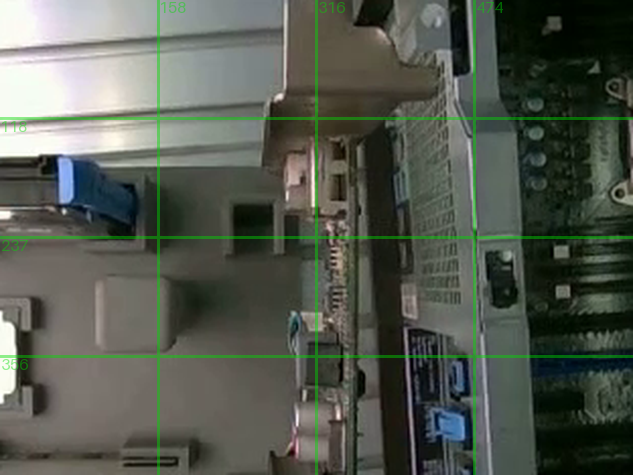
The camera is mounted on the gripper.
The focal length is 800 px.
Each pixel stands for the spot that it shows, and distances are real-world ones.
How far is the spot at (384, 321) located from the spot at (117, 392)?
15.2 cm
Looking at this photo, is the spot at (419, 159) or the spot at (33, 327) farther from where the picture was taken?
the spot at (33, 327)
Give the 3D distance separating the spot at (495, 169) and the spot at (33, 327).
27.0 cm
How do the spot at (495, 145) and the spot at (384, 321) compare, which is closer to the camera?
the spot at (495, 145)
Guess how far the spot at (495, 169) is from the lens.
28.1 cm
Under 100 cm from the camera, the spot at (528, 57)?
yes
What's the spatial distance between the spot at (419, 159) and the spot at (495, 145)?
8.6 cm
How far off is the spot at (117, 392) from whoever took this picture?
42.9 cm
